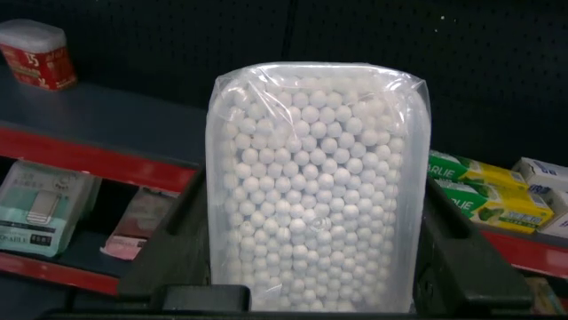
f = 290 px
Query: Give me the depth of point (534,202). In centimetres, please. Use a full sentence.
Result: Seen from the camera, point (534,202) lies at a depth of 38.7 cm.
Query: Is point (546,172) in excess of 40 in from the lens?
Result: no
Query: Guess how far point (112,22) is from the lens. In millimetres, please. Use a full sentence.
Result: Point (112,22) is at a depth of 603 mm.
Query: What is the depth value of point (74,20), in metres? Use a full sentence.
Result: The z-distance from the camera to point (74,20) is 0.610 m.
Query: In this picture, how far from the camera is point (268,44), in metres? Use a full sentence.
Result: The depth of point (268,44) is 0.592 m.
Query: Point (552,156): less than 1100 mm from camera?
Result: yes
